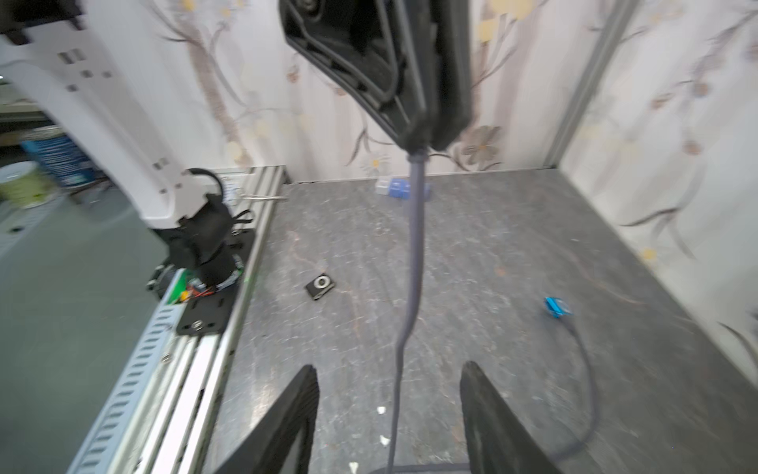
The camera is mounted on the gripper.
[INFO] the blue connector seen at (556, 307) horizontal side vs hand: right
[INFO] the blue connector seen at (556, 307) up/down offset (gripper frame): 19.4cm down
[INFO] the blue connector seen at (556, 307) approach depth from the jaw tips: 25.8cm
